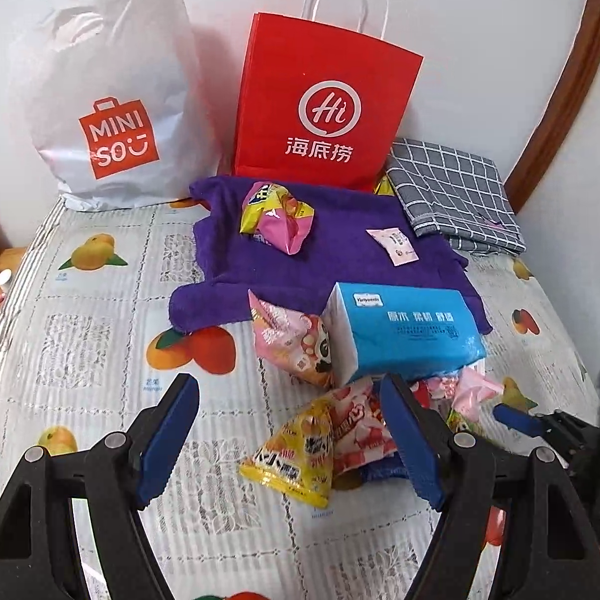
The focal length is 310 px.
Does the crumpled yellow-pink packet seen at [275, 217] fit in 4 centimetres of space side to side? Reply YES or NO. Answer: NO
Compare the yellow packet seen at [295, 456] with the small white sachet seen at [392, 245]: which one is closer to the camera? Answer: The yellow packet is the nearer one.
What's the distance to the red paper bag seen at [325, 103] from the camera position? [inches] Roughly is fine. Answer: Roughly 13 inches.
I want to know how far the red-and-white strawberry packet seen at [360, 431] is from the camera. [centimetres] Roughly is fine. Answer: Around 21 centimetres.
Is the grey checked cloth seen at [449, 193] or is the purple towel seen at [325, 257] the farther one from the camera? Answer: The grey checked cloth is the more distant one.
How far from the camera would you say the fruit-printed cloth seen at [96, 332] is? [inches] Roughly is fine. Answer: Looks like 10 inches.
